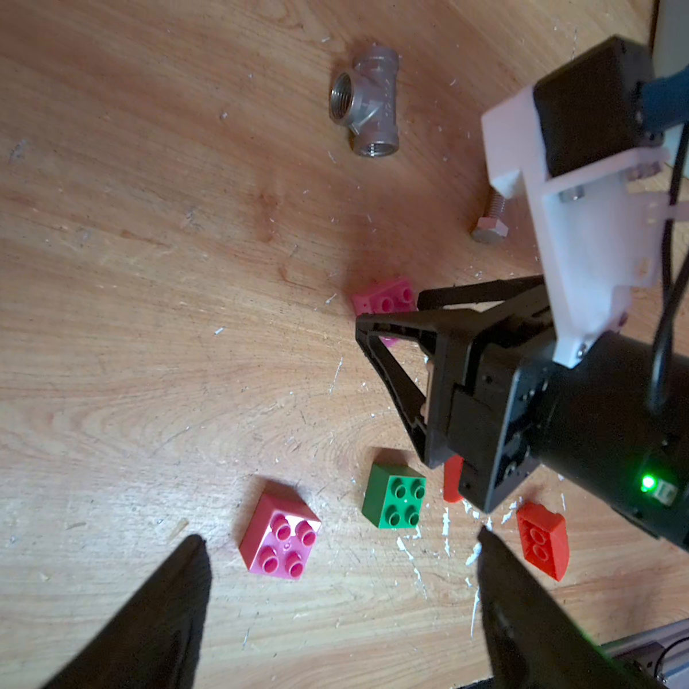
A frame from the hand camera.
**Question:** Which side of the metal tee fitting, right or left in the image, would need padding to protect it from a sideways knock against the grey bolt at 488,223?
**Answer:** Right

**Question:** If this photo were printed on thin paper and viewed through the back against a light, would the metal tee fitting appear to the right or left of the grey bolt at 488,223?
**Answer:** Right

